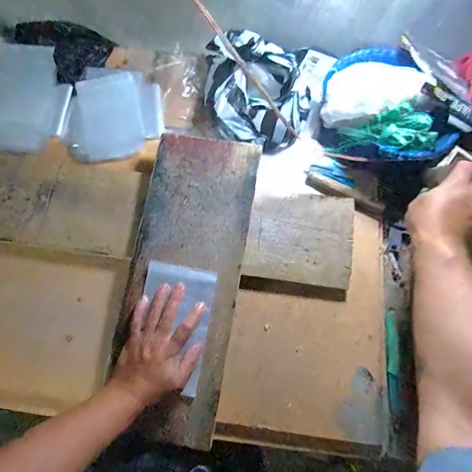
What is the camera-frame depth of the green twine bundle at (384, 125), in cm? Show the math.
Edge pixels: (337, 132), (438, 132)
Real size across the view ≈ 17.0 cm
Apparent size = 438 − 337 = 101 px
Focal length ≈ 320 px
Depth = focal length × real size ÷ apparent size = 320 × 17.0 ÷ 101 = 53.9 cm
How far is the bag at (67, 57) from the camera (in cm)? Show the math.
Edge pixels: (20, 22), (101, 68)
Real size across the view ≈ 19.7 cm
Apparent size = √((101 − 20)² + (68 − 22)²) = 93 px
Depth = focal length × real size ÷ apparent size = 320 × 19.7 ÷ 93 = 67.8 cm
